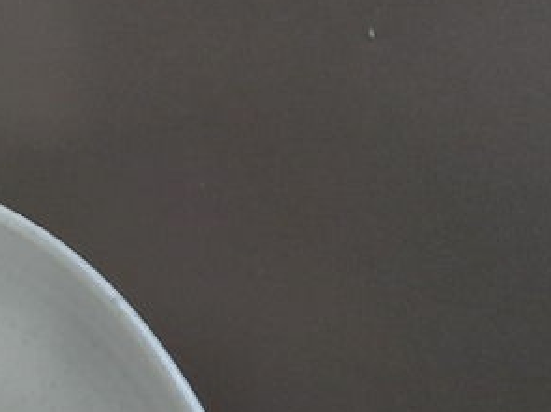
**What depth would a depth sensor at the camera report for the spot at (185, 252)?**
I'd estimate 21.7 centimeters.

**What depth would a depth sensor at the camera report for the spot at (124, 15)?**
I'd estimate 23.4 centimeters.

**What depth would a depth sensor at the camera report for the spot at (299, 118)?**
I'd estimate 21.6 centimeters.

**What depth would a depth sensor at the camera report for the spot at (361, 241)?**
I'd estimate 20.6 centimeters.

